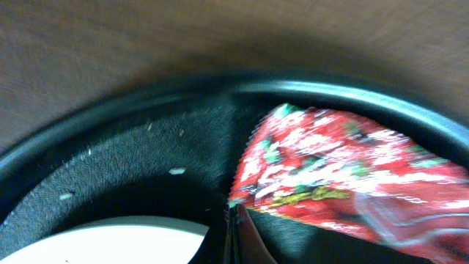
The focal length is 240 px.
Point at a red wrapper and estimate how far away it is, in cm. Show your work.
Location: (334, 173)
Edge pixels: (347, 234), (378, 124)
Apparent size = sqrt((378 - 347)^2 + (234 - 124)^2) = 114 px
True size ≈ 5.5 cm
Distance = focal length * true size / apparent size = 240 * 5.5 / 114 = 11.6 cm
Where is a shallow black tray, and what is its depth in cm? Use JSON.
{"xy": [101, 157], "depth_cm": 11.1}
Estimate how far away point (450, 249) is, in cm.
11.4
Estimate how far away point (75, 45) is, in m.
0.10
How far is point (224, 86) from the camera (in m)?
0.11
